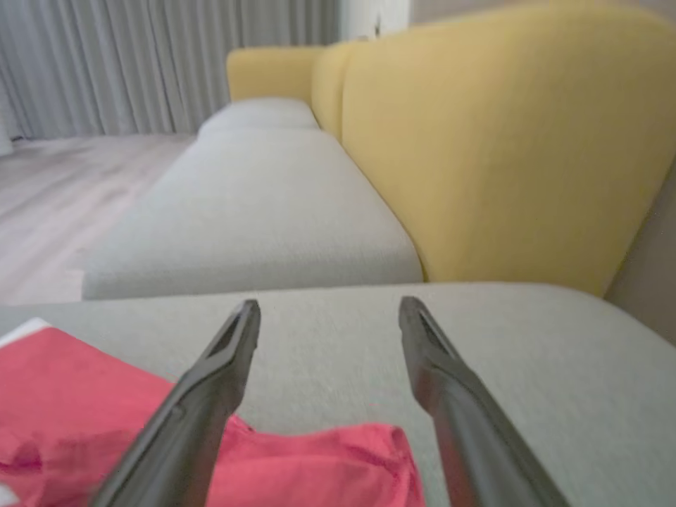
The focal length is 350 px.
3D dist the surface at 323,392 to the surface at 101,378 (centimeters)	16
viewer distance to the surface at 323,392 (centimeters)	26
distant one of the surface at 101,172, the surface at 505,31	surface at 101,172
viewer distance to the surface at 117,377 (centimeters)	23
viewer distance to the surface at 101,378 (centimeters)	22
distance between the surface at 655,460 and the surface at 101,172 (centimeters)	267
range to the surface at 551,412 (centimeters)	25
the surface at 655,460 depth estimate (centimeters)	22
